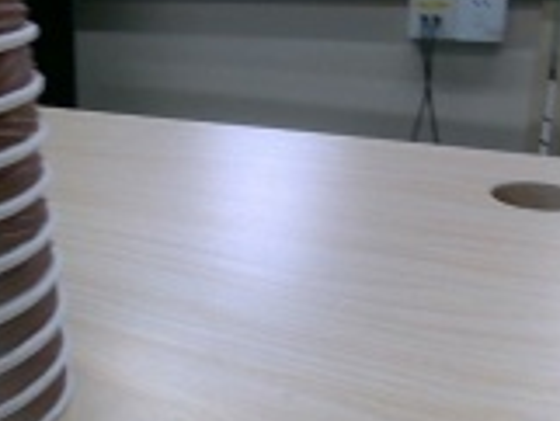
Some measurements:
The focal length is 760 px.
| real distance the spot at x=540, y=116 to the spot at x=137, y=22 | 2.9ft |
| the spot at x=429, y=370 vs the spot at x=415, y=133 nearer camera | the spot at x=429, y=370 |
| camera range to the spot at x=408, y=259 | 1.1ft |
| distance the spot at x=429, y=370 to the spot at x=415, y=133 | 4.4ft |
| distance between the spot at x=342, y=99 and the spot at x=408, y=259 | 4.1ft |
